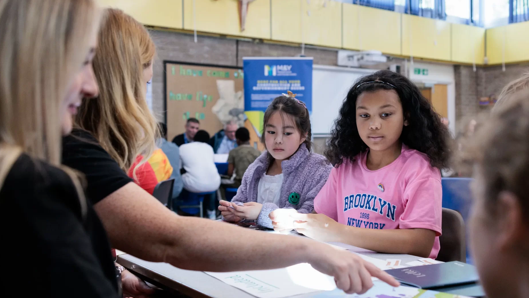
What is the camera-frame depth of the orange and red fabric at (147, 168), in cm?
317.0
